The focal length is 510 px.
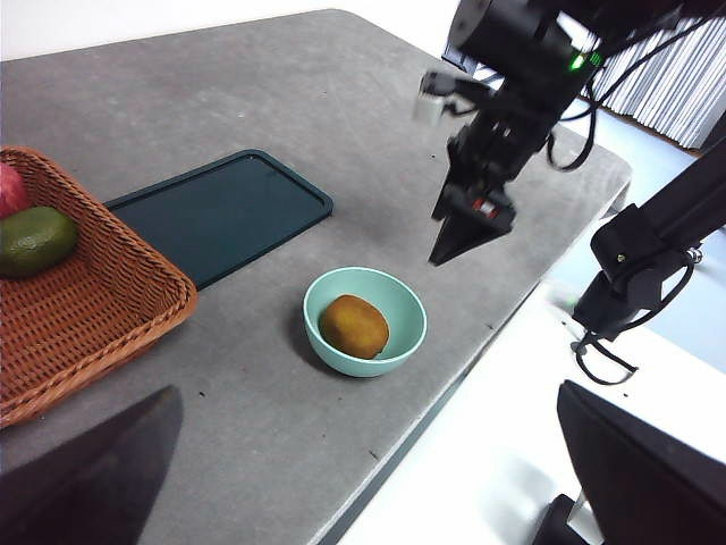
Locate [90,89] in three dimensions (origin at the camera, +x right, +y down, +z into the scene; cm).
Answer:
(-40.7, -26.6, 74.8)

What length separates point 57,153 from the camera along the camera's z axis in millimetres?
633

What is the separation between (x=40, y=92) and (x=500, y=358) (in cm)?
70.6

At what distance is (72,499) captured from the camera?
8.4 centimetres

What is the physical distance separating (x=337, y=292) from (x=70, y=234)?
257mm

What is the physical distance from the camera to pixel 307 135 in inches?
31.45

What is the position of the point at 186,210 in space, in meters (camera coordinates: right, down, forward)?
(-0.219, -0.074, 0.610)

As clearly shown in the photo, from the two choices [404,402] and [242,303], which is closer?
[404,402]

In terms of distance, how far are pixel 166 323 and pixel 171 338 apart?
0.07 meters

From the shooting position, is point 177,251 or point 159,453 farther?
point 177,251

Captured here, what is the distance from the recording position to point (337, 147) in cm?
79.5

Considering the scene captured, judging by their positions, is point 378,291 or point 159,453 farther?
point 378,291

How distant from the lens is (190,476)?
39.9 cm

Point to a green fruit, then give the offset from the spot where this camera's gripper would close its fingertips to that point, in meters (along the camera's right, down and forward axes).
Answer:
(34, 239), offset (-0.300, -0.060, 0.335)

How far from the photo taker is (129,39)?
0.89m

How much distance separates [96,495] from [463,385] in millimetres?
461

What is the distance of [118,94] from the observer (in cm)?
75.6

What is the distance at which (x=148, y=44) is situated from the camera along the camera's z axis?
885 mm
